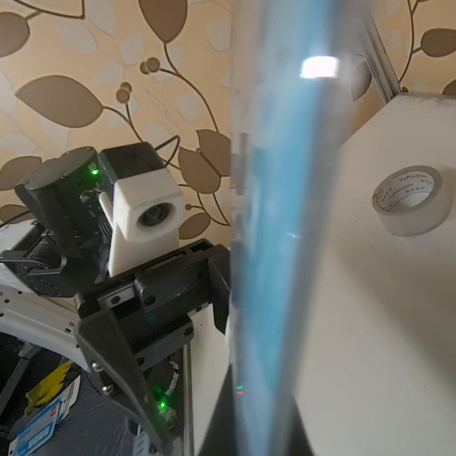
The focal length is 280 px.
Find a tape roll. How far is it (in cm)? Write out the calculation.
Pixel: (397, 198)
Endpoints: (397, 171), (427, 231)
Apparent span = √((427 - 397)² + (231 - 171)²) = 67 px
Physical span ≈ 10.1 cm
Depth = focal length · physical span / apparent span = 280 · 10.1 / 67 = 42.2 cm
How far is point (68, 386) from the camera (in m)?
0.772
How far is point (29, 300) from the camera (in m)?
0.399
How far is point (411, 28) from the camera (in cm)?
55.9
